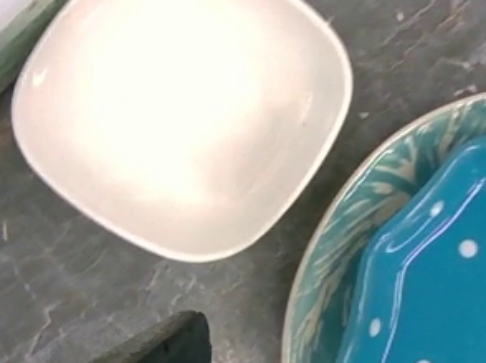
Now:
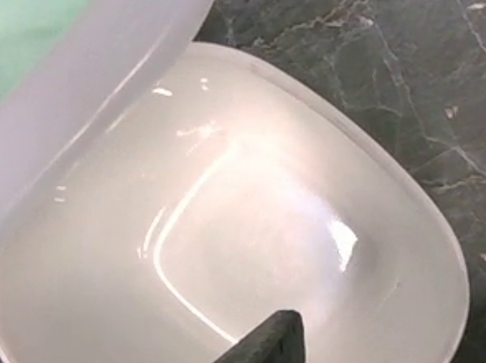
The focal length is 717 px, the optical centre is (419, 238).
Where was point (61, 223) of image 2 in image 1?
[72, 61]
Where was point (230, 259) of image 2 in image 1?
[184, 113]
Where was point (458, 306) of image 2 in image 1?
[345, 78]
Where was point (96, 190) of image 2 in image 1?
[97, 40]
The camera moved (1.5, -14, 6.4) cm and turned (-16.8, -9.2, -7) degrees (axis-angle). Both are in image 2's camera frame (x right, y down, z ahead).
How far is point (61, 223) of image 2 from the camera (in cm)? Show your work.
In image 1: (72, 61)
Lens distortion: small
With the camera's turn undone = (72, 61) rotated by (16.8, 9.2, 7) degrees = (209, -206)
Disparity in y = -206 - 223 = -429 px
Pixels from centre = -206 - 238 = -444 px
Depth = (focal length · move down - pixels from centre · move ahead) / disparity = (717 · (-14) - (-444) · 6.4) / (-429) = (-10038 - (-2841.6)) / (-429) = -7196.4 / (-429) = 16.8 cm
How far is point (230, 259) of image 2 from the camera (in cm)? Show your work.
In image 1: (184, 113)
Lens distortion: small
With the camera's turn undone = (184, 113) rotated by (16.8, 9.2, 7) degrees = (320, -136)
Disparity in y = -136 - 259 = -395 px
Pixels from centre = -136 - 238 = -374 px
Depth = (focal length · move down - pixels from centre · move ahead) / disparity = (717 · (-14) - (-374) · 6.4) / (-395) = (-10038 - (-2393.6)) / (-395) = -7644.4 / (-395) = 19.4 cm
